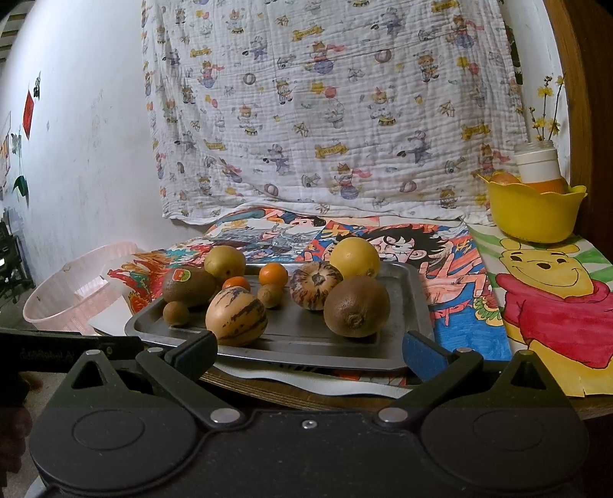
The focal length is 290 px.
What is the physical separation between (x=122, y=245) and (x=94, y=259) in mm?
179

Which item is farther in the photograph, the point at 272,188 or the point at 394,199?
the point at 272,188

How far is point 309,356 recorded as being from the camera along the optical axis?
0.21 metres

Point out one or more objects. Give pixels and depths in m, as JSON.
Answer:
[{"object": "yellow bowl", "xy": [532, 215], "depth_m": 0.344}, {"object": "desk", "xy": [268, 395], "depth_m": 0.203}, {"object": "grey metal tray", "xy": [406, 303], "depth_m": 0.281}, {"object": "stickered kiwi", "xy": [189, 285], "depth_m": 0.307}]

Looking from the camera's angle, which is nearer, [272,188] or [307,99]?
[307,99]

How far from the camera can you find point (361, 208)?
607mm

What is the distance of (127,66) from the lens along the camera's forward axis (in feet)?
2.27

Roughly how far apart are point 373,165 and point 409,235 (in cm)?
19.3

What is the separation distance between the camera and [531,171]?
333 mm

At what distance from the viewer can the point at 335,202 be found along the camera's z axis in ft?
2.04

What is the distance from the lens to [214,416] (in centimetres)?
5.3

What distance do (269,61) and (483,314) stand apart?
0.66 m

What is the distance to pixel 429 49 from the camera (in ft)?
1.37

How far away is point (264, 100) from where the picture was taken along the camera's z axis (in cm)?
58.5

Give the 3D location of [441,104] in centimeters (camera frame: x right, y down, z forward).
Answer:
(26.1, -31.8, 46.1)

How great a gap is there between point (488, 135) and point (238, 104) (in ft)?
1.89

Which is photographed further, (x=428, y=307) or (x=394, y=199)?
(x=394, y=199)

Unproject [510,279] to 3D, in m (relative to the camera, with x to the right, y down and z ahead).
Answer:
(0.229, 0.017, 0.268)
